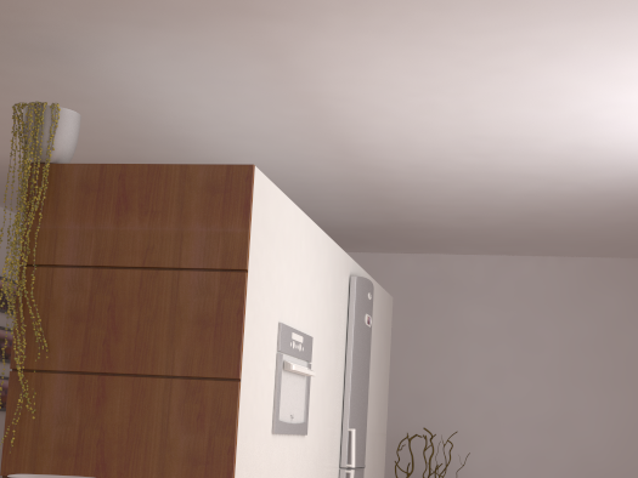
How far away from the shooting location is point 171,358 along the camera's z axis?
3.94m

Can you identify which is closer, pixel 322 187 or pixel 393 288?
pixel 322 187

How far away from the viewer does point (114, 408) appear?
3.95 meters

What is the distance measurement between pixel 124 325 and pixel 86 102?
4.91ft

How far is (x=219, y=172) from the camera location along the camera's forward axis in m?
4.04

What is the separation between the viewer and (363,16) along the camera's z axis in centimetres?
386

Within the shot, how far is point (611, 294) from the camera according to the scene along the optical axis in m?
8.26

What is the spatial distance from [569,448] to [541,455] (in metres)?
0.22

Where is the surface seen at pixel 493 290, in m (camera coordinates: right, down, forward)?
(1.38, 0.41, 8.45)

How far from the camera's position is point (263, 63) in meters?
4.41

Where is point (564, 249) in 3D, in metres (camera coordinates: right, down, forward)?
(1.84, 0.08, 8.06)

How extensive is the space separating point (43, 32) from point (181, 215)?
91cm

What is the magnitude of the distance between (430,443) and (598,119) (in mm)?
4080

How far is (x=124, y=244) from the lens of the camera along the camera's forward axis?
4060mm

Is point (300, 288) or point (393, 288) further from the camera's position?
point (393, 288)

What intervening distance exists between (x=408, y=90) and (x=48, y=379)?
1.91 m

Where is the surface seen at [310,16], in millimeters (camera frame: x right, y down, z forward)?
(-29, -792, 3895)

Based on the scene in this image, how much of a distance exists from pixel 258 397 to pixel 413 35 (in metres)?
1.48

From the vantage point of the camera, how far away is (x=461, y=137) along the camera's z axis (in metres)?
5.29

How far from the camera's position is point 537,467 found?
8.12m

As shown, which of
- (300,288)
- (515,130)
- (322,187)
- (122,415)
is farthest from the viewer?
(322,187)

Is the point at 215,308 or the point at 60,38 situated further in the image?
the point at 60,38

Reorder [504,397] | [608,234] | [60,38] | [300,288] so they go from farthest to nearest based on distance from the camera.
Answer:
[504,397]
[608,234]
[300,288]
[60,38]
